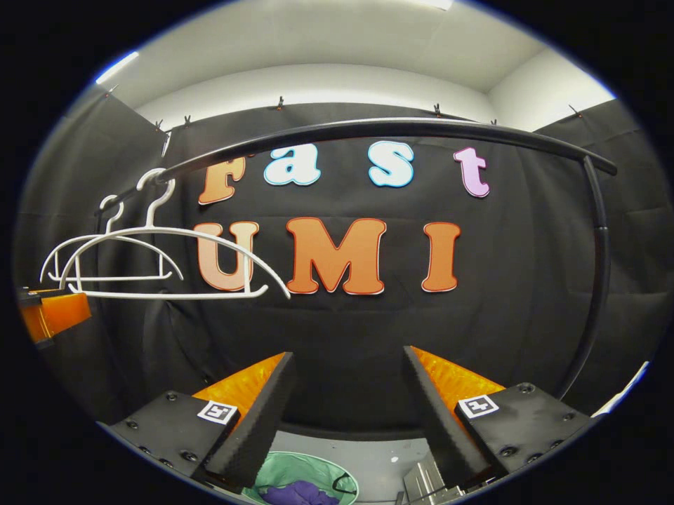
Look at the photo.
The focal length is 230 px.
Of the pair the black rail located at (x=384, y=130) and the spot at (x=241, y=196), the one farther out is the spot at (x=241, y=196).
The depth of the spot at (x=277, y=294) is 0.858 metres.
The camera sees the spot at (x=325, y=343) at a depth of 0.836 metres.
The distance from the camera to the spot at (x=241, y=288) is 0.868 metres.
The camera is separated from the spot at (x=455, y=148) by 0.883 metres.
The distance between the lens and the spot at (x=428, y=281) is 0.827 metres.
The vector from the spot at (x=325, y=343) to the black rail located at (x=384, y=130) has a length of 0.867 metres.
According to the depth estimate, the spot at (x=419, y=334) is 0.813 metres from the camera.
